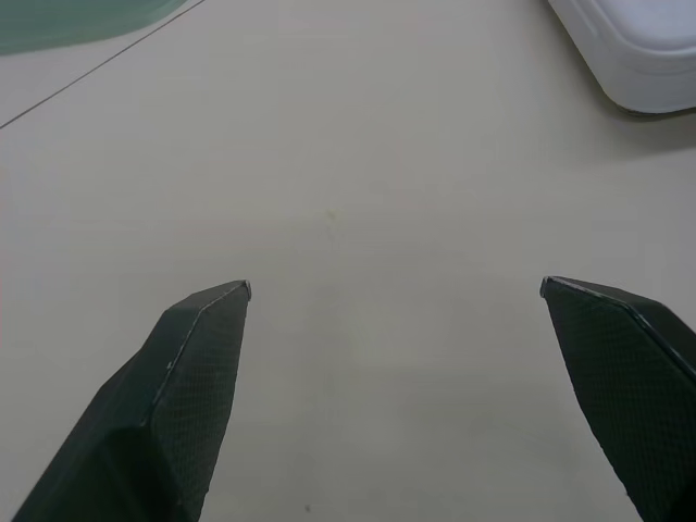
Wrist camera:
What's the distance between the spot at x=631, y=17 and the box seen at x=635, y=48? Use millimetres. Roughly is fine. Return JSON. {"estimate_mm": 14}
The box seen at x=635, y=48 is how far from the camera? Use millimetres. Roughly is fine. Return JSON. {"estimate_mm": 144}
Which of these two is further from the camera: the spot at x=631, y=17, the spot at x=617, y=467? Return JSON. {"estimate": "spot at x=631, y=17"}
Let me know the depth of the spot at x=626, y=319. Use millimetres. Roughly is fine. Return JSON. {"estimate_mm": 71}
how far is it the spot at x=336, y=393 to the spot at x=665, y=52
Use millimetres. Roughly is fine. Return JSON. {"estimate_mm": 151}
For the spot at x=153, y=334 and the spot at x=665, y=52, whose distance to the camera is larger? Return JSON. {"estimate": "spot at x=665, y=52"}
